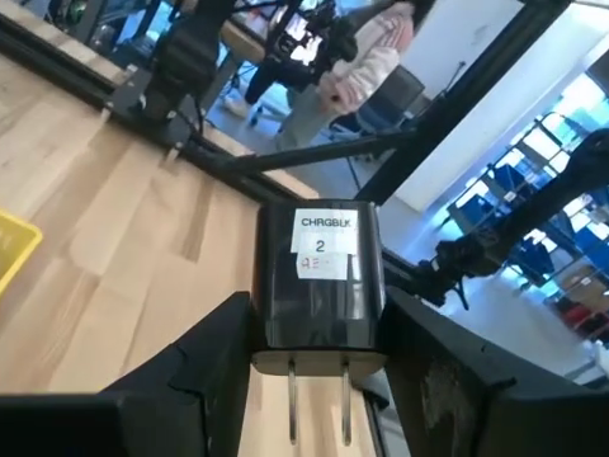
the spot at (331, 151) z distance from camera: 25.5 inches
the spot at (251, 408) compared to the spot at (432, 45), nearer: the spot at (251, 408)
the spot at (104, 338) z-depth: 12.8 inches
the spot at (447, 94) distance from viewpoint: 24.0 inches
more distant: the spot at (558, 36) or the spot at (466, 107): the spot at (558, 36)
